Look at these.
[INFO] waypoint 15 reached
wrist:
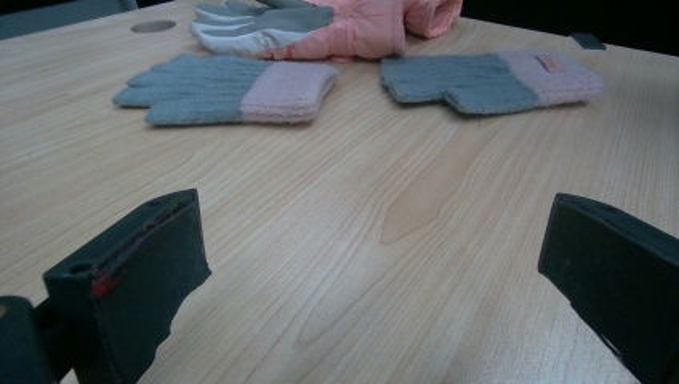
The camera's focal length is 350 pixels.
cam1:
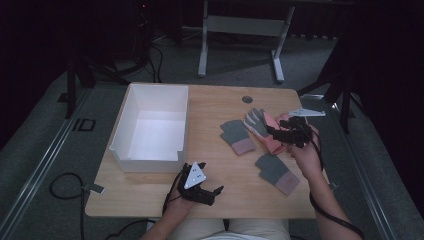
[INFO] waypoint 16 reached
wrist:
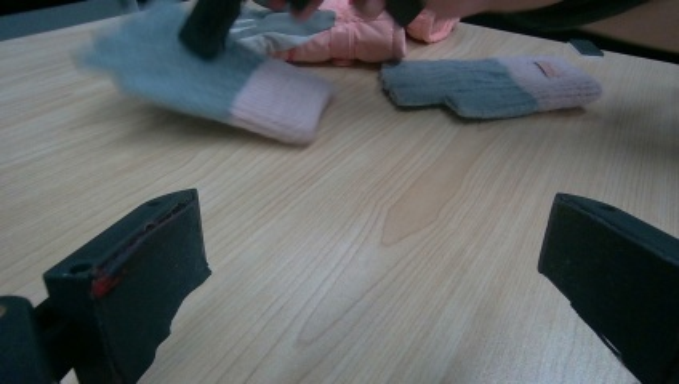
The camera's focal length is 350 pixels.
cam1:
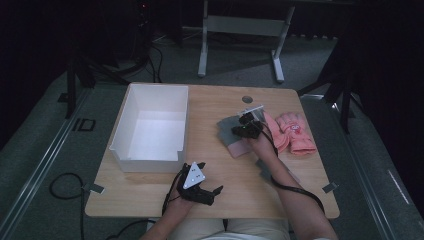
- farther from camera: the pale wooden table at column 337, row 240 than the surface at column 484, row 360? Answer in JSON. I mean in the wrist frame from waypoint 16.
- {"value": true}
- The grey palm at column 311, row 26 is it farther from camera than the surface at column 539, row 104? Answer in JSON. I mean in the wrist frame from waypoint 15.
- {"value": true}
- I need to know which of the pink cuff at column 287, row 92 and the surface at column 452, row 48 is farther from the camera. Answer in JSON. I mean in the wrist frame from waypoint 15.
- {"value": "surface at column 452, row 48"}
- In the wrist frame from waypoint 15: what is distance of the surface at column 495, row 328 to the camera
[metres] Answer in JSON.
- {"value_m": 0.130}
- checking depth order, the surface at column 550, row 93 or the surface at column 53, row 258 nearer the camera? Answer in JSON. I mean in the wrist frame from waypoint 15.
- {"value": "surface at column 53, row 258"}
